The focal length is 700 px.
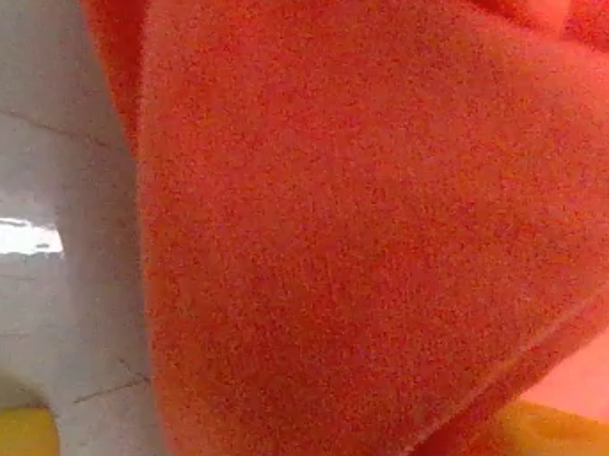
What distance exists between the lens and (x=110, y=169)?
0.240 ft

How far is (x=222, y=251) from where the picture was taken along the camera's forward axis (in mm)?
72

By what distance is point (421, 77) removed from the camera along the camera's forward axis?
0.232 feet

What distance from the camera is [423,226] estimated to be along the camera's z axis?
7.2cm

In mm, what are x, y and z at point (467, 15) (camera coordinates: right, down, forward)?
(16, -22, 70)

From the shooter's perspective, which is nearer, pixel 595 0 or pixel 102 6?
pixel 102 6

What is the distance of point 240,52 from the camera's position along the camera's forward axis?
67mm

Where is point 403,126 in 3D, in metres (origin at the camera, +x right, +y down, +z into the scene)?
(0.010, -0.010, 0.071)

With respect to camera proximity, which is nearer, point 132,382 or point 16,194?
point 16,194

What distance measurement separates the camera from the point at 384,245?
0.07 metres

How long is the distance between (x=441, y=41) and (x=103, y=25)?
33mm

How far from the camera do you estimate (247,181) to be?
2.76 inches

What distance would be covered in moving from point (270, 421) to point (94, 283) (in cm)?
2.5

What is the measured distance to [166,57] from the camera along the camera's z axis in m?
0.07

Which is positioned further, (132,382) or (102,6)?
(132,382)

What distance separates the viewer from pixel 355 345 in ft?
0.24

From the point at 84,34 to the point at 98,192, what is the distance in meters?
0.02

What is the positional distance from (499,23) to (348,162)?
0.02 meters

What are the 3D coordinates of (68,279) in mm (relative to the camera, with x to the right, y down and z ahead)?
(-27, 6, 78)
